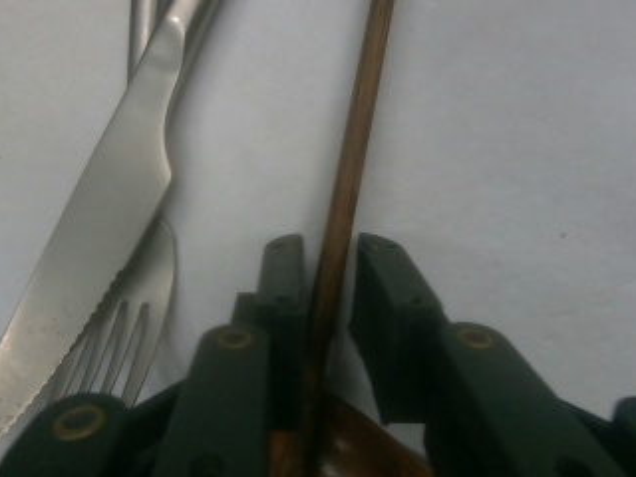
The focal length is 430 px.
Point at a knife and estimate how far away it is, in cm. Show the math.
Pixel: (122, 185)
Opposite edges: (56, 226), (127, 262)
Apparent span = √((127 − 56)² + (262 − 226)²) = 80 px
True span ≈ 2.0 cm
Depth = focal length × true span ÷ apparent span = 430 × 2.0 ÷ 80 = 10.8 cm
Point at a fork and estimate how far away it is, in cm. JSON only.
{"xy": [116, 342], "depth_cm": 11.0}
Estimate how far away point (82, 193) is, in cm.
10.9
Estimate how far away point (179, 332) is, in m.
0.115
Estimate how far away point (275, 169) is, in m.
0.114
